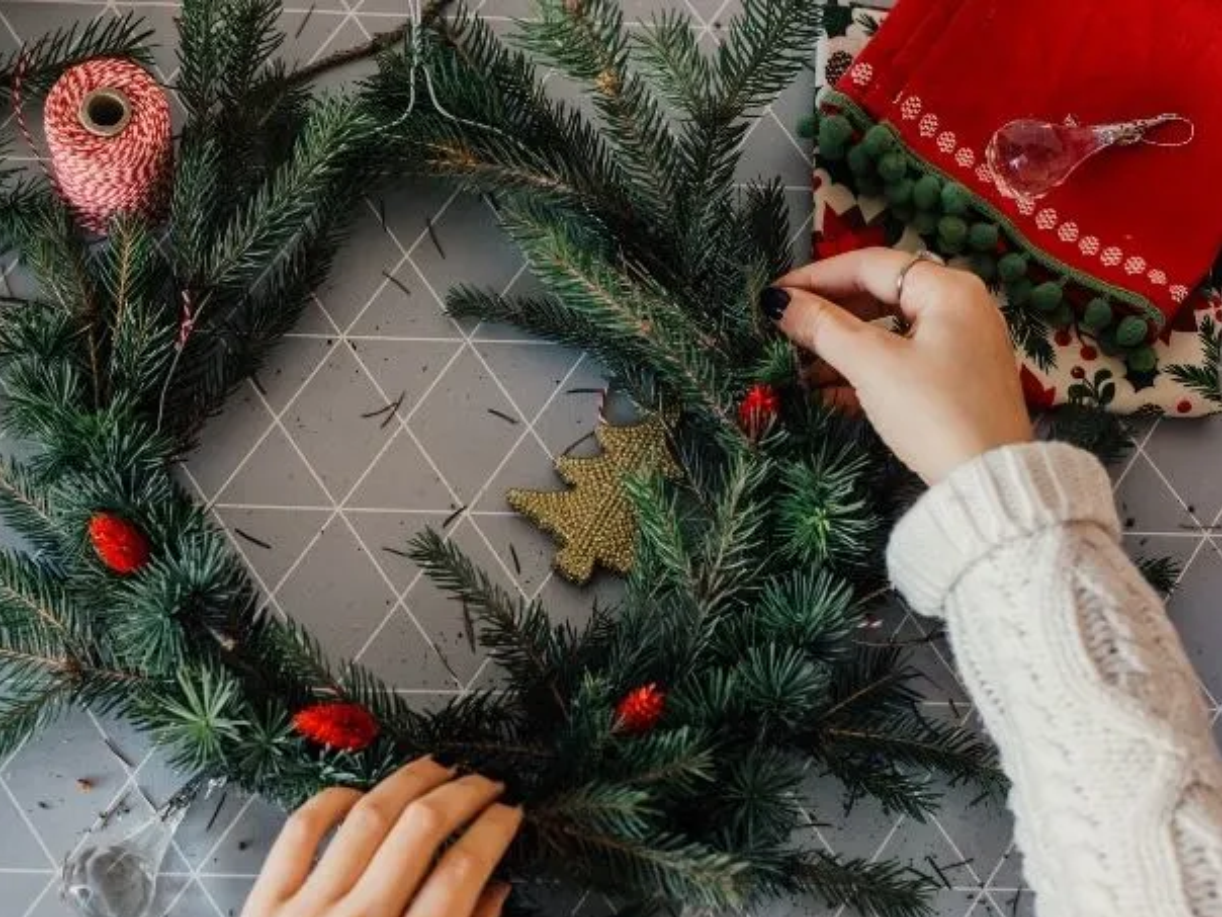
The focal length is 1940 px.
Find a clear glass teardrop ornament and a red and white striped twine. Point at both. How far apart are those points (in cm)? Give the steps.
Clear glass teardrop ornament: pixel (1063, 150), depth ≈ 91.4 cm
Red and white striped twine: pixel (110, 154), depth ≈ 84.6 cm
Difference in the image plane ≈ 43.6 cm
Depth difference = 91.4 - 84.6 = 6.8 cm
Distance = sqrt(difference in the image plane^2 + depth difference^2) = sqrt(43.6^2 + 6.8^2) = 44.1 cm
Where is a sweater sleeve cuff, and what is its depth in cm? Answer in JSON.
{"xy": [994, 515], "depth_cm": 77.2}
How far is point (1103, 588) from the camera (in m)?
0.760
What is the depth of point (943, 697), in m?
0.910
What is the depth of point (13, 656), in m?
0.833
